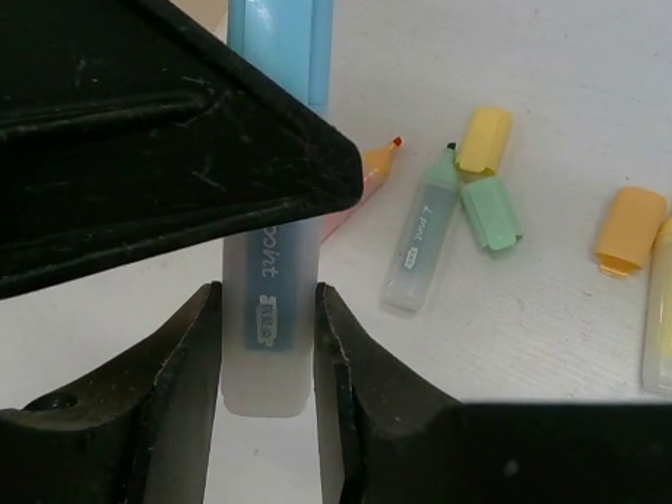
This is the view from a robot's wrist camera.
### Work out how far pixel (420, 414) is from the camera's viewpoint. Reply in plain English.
Depth: 7.2 cm.

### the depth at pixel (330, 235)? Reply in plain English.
The camera is 36.2 cm from pixel (330, 235).

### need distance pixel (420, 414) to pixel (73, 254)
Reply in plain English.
The distance is about 5.7 cm.

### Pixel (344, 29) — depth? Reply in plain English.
The camera is 40.8 cm from pixel (344, 29).

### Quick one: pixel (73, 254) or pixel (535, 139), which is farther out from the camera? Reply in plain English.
The farther one is pixel (535, 139).

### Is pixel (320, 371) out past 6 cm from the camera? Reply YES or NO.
YES

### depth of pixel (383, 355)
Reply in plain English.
Roughly 9.9 cm.

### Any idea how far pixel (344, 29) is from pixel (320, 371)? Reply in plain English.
Roughly 33.7 cm in a straight line.

